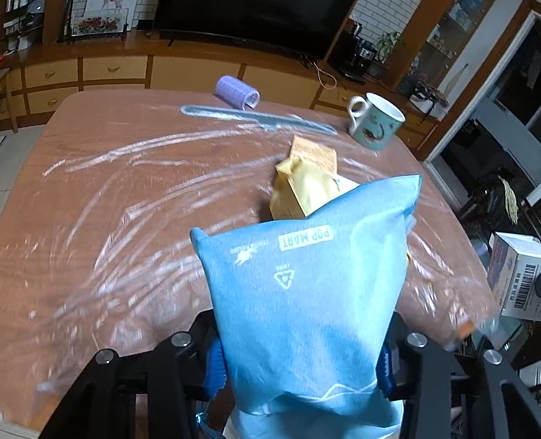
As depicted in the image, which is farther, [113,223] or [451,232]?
[451,232]

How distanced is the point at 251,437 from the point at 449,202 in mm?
2752

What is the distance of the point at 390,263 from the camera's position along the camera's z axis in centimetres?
7.9

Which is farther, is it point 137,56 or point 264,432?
point 137,56

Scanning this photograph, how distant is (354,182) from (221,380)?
321mm

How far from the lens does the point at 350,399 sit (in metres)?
0.067

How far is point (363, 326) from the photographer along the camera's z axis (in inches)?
2.74

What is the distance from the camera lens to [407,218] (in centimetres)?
8.8

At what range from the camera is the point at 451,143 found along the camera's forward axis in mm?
2660

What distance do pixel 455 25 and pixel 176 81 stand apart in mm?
2507

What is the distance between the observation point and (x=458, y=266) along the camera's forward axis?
13.37 inches

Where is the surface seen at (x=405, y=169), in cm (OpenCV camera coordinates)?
(26.2, -10.1, 47.2)

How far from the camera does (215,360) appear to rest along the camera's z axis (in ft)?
0.245

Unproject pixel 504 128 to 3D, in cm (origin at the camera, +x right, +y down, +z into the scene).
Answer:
(320.2, -132.8, 249.4)

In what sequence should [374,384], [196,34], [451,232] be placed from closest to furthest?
[374,384]
[451,232]
[196,34]

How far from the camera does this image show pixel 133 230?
0.739ft

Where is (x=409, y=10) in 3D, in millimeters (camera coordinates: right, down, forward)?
(1196, -1947, 1643)

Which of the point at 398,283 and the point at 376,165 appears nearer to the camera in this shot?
the point at 398,283

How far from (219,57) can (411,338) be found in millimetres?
1703

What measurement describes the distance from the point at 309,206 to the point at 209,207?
10.9cm

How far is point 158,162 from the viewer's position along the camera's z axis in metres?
0.285

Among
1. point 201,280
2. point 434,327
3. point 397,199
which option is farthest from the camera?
point 434,327

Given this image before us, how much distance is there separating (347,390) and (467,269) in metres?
0.406
